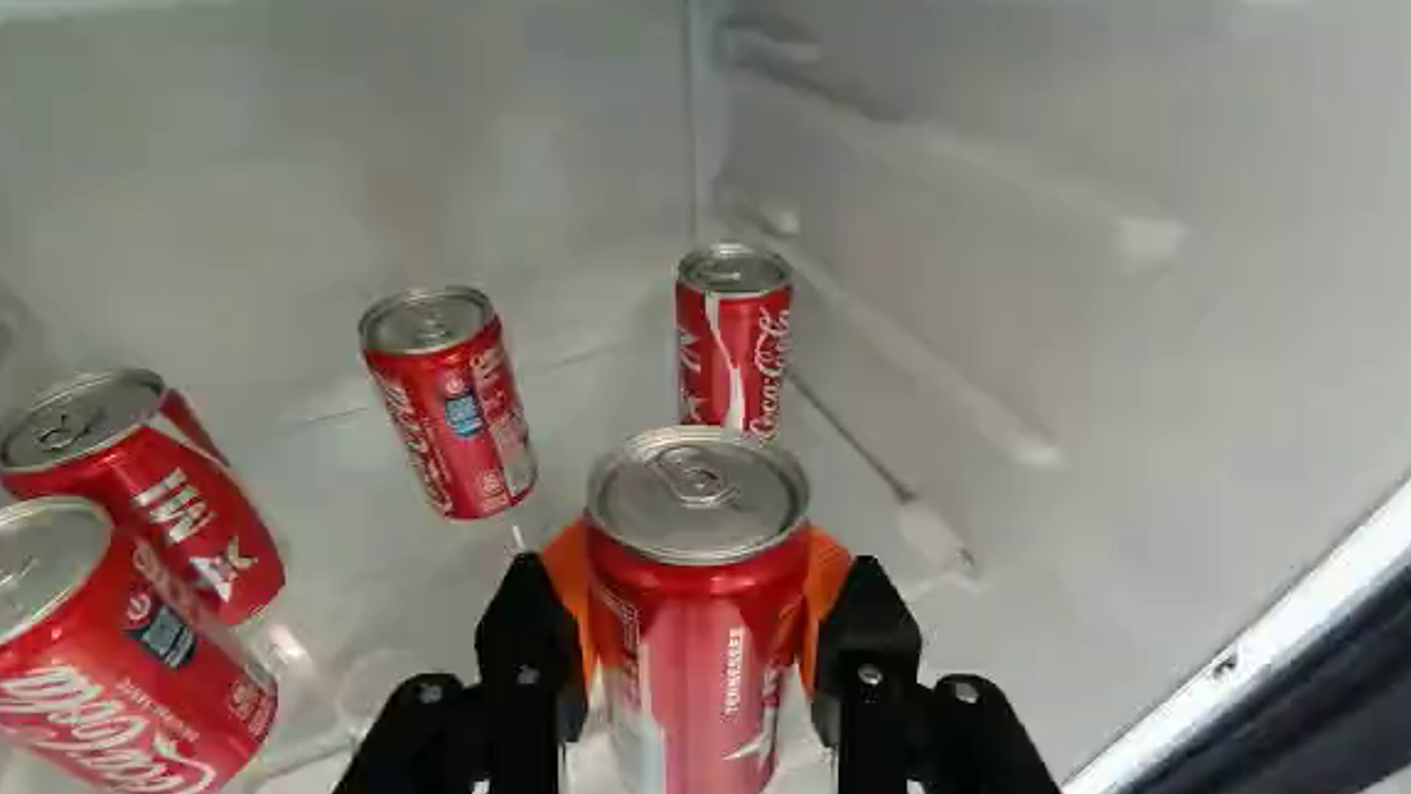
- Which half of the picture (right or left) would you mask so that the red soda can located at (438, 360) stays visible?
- Right.
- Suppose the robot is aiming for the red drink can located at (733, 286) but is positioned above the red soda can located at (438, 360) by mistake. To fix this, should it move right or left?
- Right.
